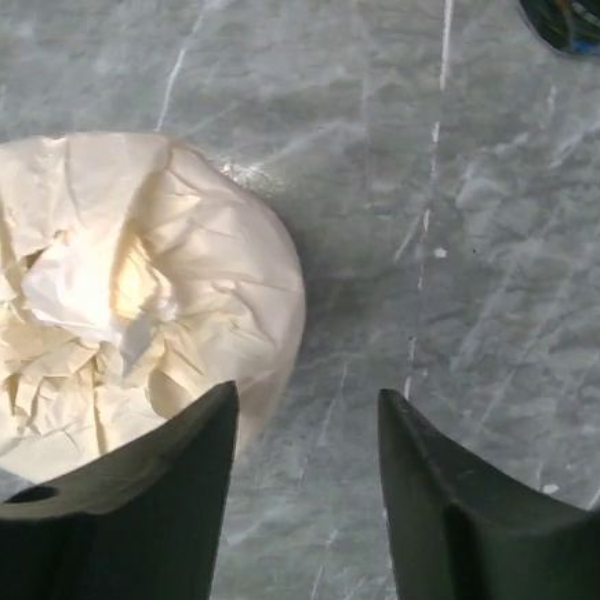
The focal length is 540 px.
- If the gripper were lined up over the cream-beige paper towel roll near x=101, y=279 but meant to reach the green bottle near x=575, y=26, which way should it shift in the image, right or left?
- Right
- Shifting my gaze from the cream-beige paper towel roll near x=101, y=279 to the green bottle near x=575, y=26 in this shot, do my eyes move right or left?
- Right
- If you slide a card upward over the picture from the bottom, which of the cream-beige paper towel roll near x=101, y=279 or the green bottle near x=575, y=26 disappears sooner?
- The cream-beige paper towel roll
